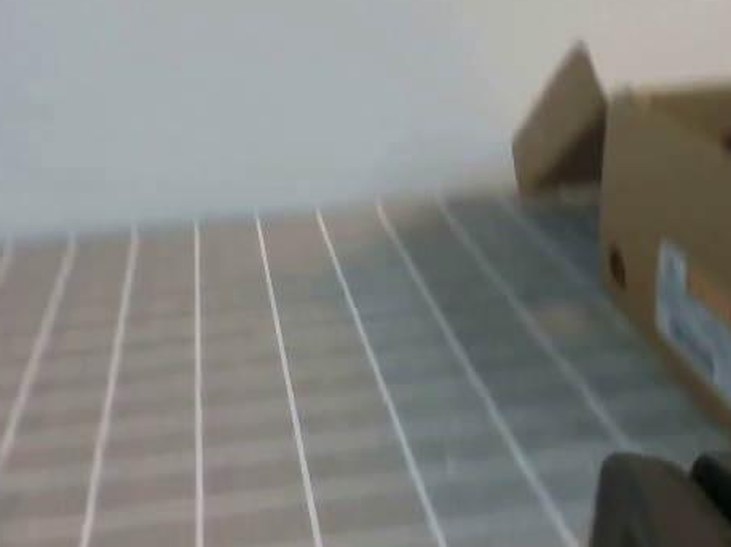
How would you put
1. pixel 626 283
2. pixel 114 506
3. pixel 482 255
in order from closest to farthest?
pixel 114 506 < pixel 626 283 < pixel 482 255

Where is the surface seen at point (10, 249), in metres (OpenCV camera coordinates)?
(-0.271, -0.019, 0.730)

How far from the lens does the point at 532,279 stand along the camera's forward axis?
0.627 m

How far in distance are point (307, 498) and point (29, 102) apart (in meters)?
0.420

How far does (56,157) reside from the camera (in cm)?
72.2

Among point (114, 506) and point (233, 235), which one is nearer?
point (114, 506)

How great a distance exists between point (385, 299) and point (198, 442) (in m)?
0.185

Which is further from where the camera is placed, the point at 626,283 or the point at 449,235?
the point at 449,235

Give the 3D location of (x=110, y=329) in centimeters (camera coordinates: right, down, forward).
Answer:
(-15.7, 3.4, 58.9)

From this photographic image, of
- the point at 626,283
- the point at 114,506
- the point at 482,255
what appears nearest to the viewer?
the point at 114,506

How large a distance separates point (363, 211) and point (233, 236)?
0.106 m

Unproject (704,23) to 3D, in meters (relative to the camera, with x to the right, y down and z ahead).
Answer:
(0.257, -0.190, 0.775)

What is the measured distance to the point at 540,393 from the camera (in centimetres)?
49.3

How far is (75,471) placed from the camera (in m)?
0.448

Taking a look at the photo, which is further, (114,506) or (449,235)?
(449,235)

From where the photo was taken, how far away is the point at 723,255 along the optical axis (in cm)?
43.7

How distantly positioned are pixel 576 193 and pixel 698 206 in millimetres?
313

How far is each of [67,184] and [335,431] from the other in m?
0.369

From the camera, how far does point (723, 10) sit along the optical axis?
2.536 ft

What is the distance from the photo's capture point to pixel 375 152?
770 mm

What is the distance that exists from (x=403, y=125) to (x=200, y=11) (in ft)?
0.577

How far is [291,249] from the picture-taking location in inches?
27.48

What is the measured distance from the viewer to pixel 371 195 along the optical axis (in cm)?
78.2
